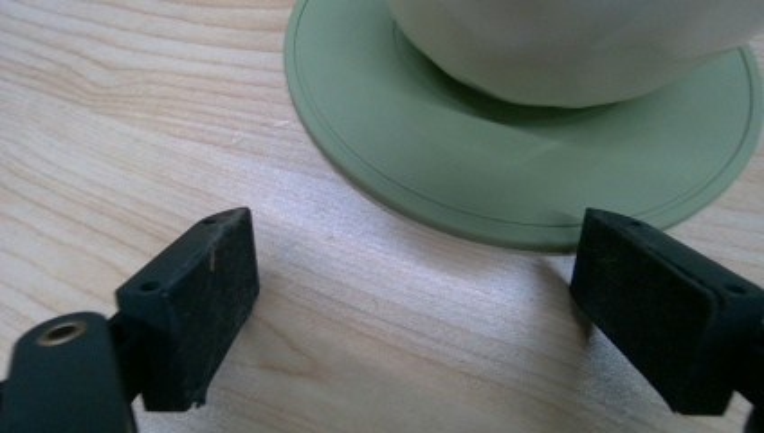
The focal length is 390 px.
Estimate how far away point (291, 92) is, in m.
0.127
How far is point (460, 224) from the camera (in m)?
0.104
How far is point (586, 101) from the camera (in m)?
0.097
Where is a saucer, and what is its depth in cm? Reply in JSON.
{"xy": [505, 172], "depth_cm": 11.1}
